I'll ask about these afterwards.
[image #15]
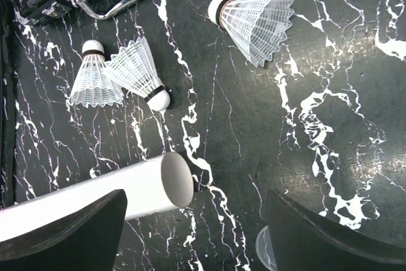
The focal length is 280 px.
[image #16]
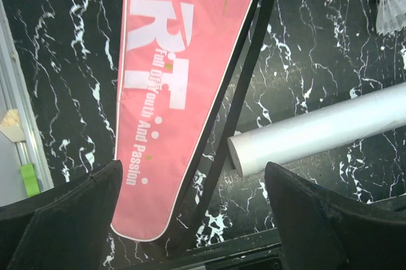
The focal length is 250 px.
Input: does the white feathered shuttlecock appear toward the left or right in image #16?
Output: Right.
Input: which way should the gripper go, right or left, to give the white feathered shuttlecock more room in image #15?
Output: Right.
